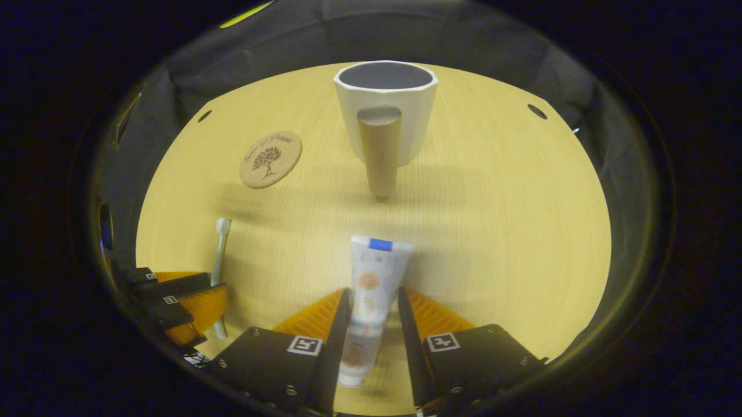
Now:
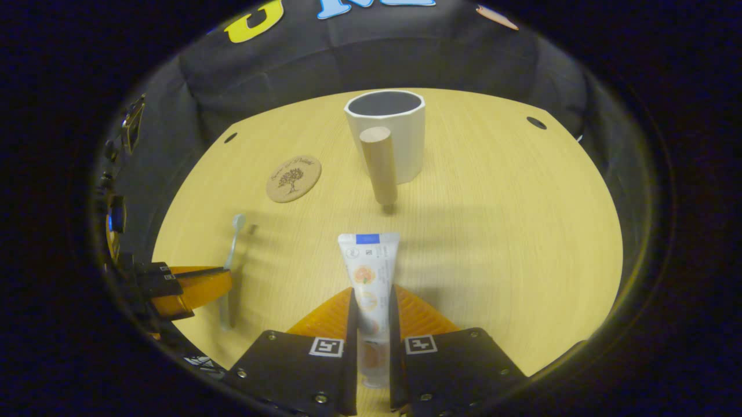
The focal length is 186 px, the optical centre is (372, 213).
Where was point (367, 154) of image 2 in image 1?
[366, 137]
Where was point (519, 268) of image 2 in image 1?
[515, 265]
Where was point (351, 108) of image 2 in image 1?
[342, 78]
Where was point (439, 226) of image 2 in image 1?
[438, 217]
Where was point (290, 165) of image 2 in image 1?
[266, 143]
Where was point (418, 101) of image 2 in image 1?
[429, 76]
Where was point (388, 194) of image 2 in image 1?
[388, 185]
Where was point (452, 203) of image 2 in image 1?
[452, 192]
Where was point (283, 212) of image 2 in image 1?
[260, 200]
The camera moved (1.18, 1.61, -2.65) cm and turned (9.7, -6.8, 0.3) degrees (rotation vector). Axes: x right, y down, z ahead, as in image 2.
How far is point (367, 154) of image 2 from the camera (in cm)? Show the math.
Match in image 1: (366, 137)
Lens distortion: too large to triangulate
Depth by eye ≈ 11.9 cm
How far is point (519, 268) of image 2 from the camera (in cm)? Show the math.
Match in image 1: (515, 265)
Lens distortion: too large to triangulate
Depth by eye ≈ 13.5 cm
